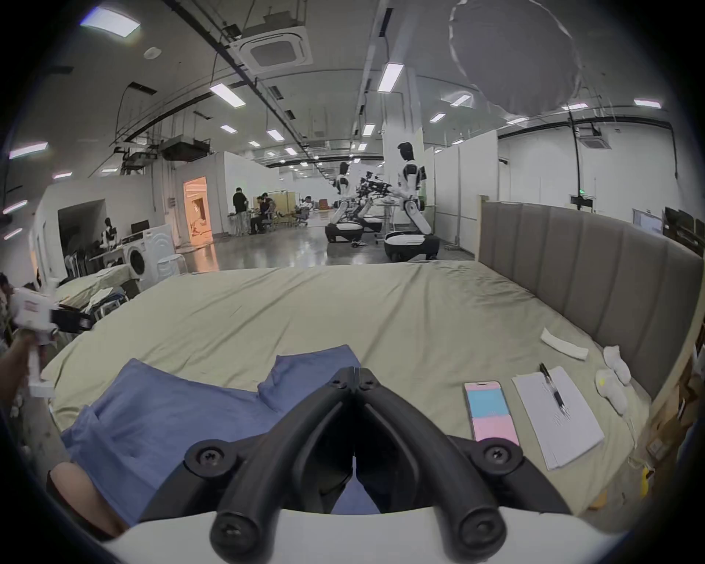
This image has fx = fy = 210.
Q: Figure out whether the point at (x=414, y=288) or the point at (x=172, y=245) is nearer the camera.
A: the point at (x=414, y=288)
Q: How far from the camera would you say the point at (x=228, y=159) is? [meters] Round it.
A: 5.8 m
Q: Does the point at (x=483, y=239) appear deeper in the image than the point at (x=399, y=220)?
A: no
Q: Out of the point at (x=188, y=329) and the point at (x=430, y=123), which is closer in?
A: the point at (x=188, y=329)
Q: Between the point at (x=188, y=329) and the point at (x=172, y=245), what's the distance? [meters] Round it.
A: 2.8 m
Q: Give the 3D distance separating the point at (x=430, y=123) and the point at (x=414, y=288). [meters] Round it.
A: 9.2 m
